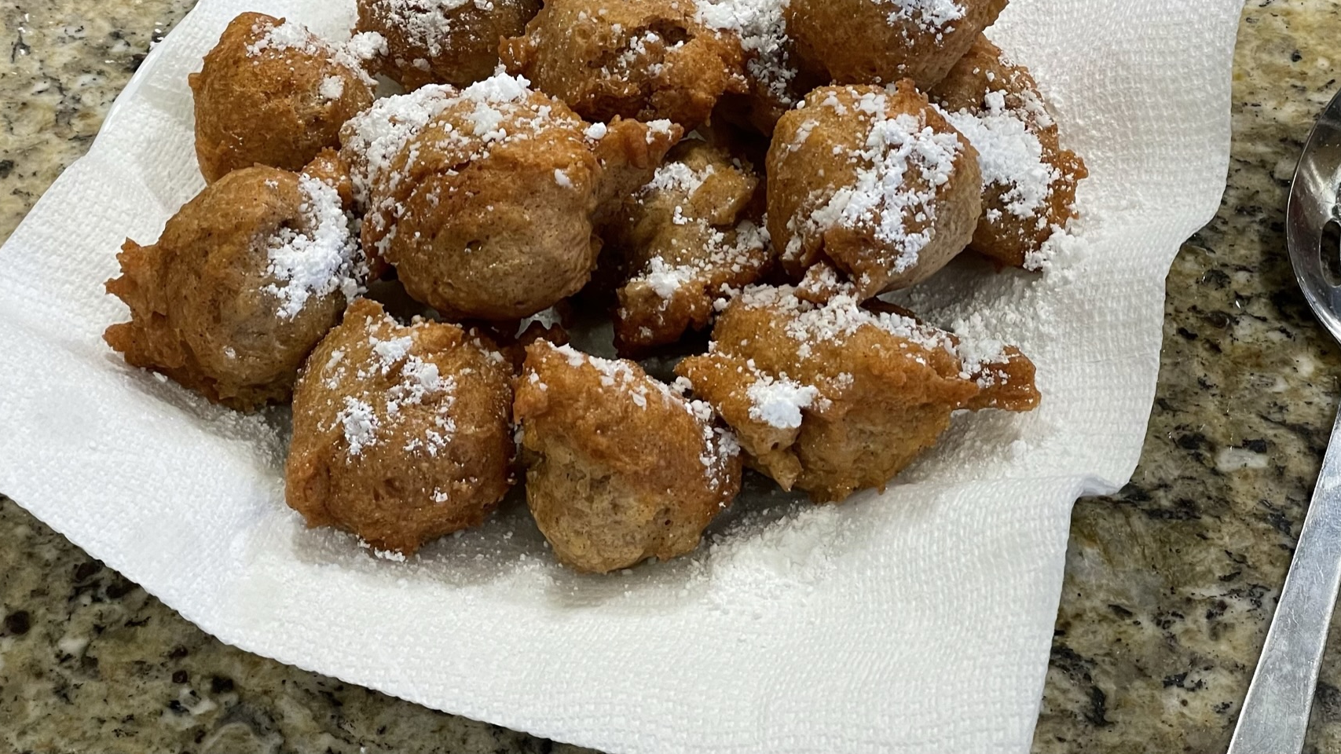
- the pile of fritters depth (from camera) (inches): 16
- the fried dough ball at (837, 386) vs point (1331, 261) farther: point (1331, 261)
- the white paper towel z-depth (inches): 15
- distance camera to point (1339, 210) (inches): 18
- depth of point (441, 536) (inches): 16
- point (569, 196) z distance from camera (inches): 15
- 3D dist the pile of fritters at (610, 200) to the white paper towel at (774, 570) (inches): 3
